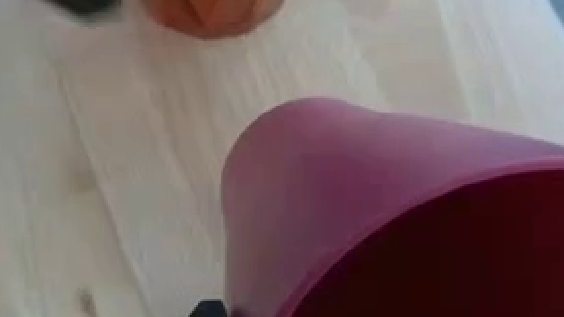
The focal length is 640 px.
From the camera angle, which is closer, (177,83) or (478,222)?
(478,222)

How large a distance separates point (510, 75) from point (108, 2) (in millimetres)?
204

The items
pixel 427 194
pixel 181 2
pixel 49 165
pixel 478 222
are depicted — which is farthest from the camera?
pixel 49 165

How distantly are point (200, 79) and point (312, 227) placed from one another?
17.4 centimetres

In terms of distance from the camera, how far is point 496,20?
0.911ft

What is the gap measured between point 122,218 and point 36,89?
0.665 feet

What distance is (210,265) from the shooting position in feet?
0.77

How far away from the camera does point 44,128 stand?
1.286ft

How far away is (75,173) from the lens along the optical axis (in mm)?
386

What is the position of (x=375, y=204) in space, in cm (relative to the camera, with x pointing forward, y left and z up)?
(8.4, -1.2, -0.6)

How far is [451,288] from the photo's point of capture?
0.15 meters

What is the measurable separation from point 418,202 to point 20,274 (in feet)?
1.11

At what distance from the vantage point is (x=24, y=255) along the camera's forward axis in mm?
366

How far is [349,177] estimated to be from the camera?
0.10 m

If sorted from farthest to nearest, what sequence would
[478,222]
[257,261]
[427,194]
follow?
[478,222]
[257,261]
[427,194]

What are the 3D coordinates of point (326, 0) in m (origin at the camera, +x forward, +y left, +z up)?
(0.272, -0.017, 0.064)

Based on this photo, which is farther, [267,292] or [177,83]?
[177,83]

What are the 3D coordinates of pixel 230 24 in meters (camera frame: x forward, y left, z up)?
(0.250, 0.021, 0.051)

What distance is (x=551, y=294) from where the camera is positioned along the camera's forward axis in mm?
136

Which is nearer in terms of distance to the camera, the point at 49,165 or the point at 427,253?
the point at 427,253

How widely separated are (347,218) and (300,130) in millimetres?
70

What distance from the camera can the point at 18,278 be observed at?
362 millimetres

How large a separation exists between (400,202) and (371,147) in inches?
1.33
